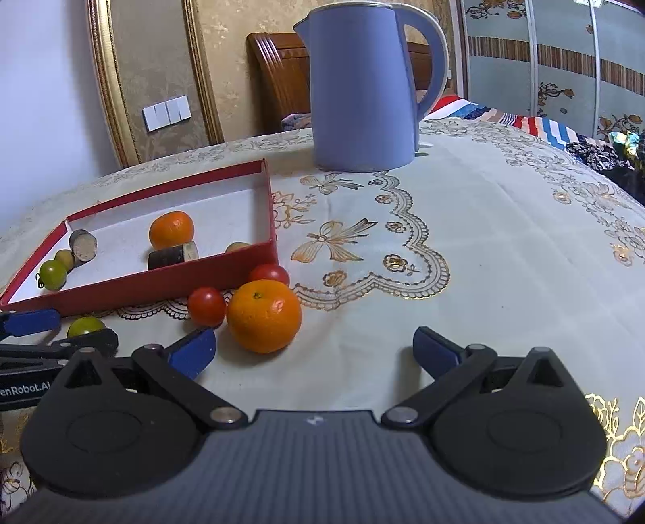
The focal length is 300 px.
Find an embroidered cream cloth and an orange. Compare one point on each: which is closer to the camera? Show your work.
Embroidered cream cloth: pixel (496, 241), depth ≈ 22.5 cm
Orange: pixel (263, 313), depth ≈ 15.5 cm
Depths: 15.5 < 22.5
Answer: orange
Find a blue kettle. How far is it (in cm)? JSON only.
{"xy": [366, 111], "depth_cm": 34.4}
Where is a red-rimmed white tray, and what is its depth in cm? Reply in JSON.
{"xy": [229, 206], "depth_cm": 33.4}
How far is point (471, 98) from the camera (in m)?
2.874
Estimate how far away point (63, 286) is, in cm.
25.0
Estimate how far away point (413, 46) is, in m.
1.735
